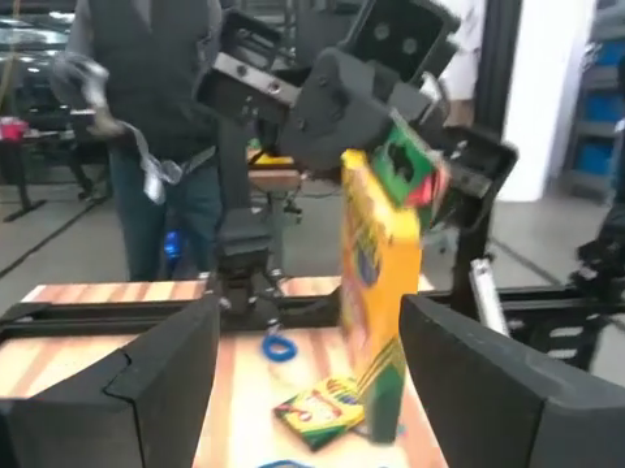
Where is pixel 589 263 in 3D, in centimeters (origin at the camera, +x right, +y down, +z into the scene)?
(46.5, 5.0, 74.9)

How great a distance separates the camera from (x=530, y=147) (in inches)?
167.10

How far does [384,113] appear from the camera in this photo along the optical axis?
16.7cm

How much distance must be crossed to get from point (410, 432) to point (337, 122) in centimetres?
39.4

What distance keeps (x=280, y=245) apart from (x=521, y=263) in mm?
1934

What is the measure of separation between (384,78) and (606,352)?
2.48m

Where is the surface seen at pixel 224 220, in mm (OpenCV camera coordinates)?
(-130, -20, 612)

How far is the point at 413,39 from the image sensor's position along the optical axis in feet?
0.81

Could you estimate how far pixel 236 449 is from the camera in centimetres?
44.2

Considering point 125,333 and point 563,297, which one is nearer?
point 125,333

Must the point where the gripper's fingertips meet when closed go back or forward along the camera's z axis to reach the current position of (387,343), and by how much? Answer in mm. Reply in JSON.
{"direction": "forward", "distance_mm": 22}

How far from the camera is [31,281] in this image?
281.3 cm

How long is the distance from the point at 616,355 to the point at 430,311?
2.59 metres

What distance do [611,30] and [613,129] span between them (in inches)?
38.23

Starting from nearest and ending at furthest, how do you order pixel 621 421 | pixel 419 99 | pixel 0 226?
pixel 621 421 → pixel 419 99 → pixel 0 226

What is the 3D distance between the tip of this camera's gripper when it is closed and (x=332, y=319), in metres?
0.58

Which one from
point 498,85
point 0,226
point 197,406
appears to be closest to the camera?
point 197,406

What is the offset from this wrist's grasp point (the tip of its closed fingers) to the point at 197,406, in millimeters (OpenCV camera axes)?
(-24, 15, -26)

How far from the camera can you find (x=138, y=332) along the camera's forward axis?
0.65 m

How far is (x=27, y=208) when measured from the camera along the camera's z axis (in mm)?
4437

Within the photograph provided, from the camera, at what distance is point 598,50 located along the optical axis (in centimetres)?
442.9

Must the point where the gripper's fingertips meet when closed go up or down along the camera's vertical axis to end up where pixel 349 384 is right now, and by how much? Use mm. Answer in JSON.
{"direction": "down", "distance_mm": 172}

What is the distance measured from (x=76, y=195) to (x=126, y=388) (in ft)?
18.45

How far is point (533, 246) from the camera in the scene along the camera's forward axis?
3.50 meters

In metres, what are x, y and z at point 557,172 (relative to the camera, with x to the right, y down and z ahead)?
(2.652, -0.671, 4.808)

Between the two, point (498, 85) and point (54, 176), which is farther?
point (54, 176)
